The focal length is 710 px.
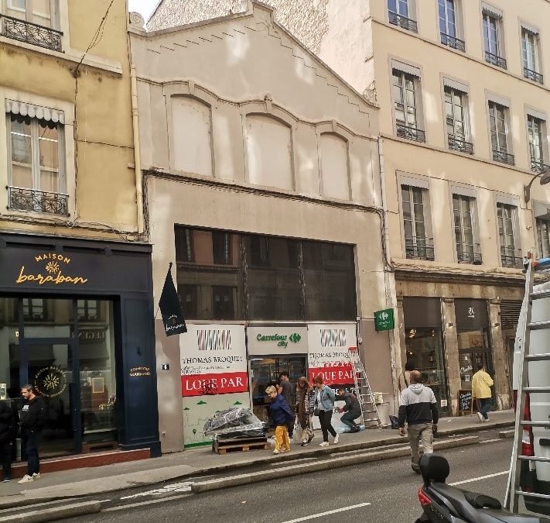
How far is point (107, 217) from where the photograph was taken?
15.1 meters

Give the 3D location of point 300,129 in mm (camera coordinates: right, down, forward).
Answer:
(694, -3594, 19312)

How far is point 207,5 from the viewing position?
1005 inches

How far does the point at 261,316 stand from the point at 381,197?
18.8ft

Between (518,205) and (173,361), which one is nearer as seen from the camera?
(173,361)

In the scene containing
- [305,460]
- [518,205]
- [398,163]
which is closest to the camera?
[305,460]

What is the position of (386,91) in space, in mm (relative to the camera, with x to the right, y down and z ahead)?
(3401, -5196, 21703)

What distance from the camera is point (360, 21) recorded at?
22047 millimetres

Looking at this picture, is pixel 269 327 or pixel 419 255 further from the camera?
pixel 419 255

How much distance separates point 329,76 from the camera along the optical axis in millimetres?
20391

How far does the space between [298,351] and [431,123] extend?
30.2 ft

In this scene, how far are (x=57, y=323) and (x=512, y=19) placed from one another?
20.6m

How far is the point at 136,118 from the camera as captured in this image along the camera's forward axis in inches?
620

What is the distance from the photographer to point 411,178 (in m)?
21.8

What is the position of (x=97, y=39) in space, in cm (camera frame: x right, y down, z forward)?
(-388, -484, 1551)

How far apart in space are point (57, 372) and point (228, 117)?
7480mm

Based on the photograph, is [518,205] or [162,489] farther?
[518,205]

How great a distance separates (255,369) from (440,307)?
7.38 metres

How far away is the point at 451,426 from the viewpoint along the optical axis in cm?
1822

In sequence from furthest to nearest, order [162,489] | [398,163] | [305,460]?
[398,163], [305,460], [162,489]

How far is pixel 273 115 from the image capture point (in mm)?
18688

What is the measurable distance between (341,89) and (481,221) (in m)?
7.02

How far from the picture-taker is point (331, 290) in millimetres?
19438
